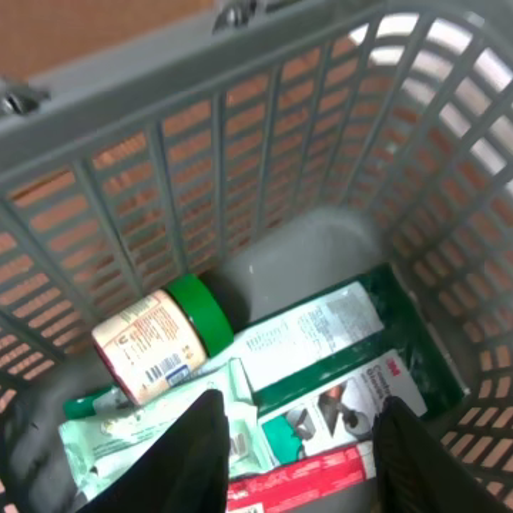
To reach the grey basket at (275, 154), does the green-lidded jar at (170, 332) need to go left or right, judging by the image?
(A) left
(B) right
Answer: B
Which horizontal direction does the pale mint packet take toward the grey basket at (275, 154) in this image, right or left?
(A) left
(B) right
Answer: B
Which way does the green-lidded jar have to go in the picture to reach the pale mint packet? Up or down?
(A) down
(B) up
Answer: A
